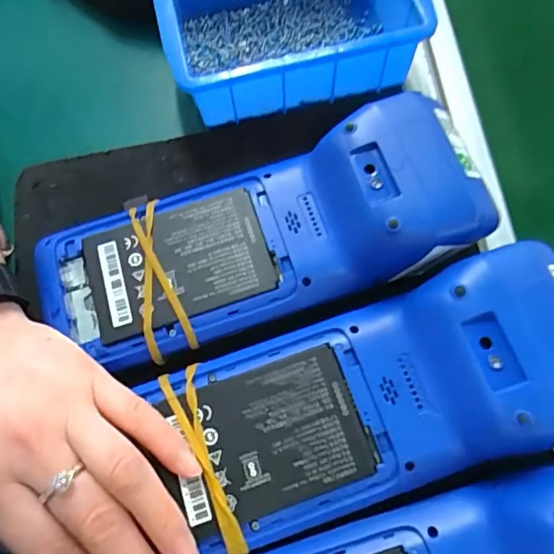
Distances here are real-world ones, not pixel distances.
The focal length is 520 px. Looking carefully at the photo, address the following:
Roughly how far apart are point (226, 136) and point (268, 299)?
0.114 meters

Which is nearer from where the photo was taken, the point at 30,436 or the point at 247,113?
the point at 30,436

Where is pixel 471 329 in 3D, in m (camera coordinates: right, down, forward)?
(0.080, 0.021, 0.219)

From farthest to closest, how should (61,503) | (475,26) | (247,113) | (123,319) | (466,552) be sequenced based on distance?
(475,26) > (247,113) > (123,319) > (466,552) > (61,503)

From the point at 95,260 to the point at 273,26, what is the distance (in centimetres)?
19.0

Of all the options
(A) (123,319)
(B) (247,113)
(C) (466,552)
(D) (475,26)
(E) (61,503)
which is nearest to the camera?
(E) (61,503)

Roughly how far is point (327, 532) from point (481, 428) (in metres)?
0.079

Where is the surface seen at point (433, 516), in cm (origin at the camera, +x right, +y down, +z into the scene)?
(6.6, 10.0, 22.8)

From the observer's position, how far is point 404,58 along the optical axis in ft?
0.948

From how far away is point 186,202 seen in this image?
0.903 feet

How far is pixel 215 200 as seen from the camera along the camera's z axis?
272 mm

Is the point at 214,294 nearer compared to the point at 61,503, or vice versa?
the point at 61,503

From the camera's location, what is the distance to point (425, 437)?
23.1 cm

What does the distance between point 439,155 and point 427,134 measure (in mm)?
13

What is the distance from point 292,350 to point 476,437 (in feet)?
0.281

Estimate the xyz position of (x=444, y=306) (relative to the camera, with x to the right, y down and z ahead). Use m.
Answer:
(0.072, 0.012, 0.226)

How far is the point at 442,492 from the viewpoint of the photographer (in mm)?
237

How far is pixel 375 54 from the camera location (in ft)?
0.913

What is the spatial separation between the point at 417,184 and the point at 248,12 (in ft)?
0.578

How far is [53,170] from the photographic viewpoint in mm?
299

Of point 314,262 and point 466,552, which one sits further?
point 314,262

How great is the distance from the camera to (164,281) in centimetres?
25.8

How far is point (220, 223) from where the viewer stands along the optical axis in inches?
10.53
